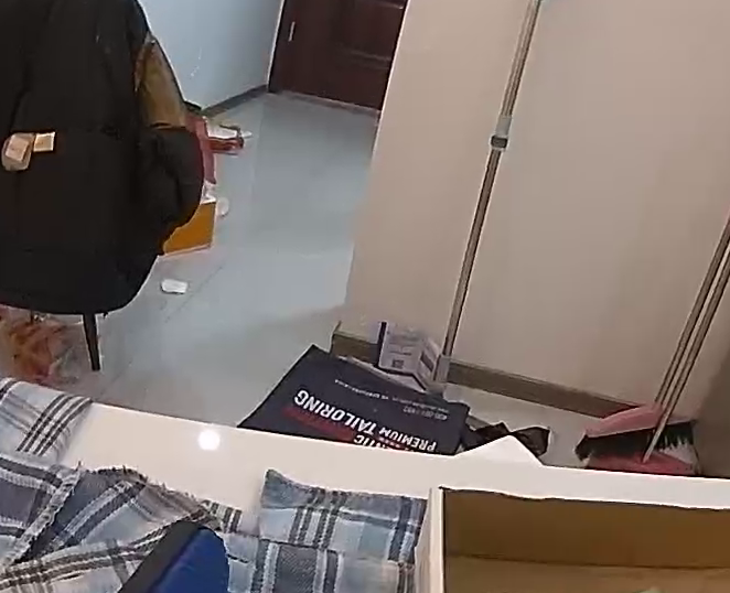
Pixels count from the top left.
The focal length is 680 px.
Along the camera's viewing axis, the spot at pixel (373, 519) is 0.3 m out.
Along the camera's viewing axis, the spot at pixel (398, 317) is 1.7 m out.
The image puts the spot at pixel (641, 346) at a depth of 1.5 m.
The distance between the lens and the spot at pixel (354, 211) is 2.7 m.
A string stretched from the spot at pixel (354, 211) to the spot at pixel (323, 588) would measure 2.5 m.
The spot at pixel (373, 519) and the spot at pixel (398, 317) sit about 1.4 m from each other.
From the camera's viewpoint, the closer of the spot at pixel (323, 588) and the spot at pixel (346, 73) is the spot at pixel (323, 588).
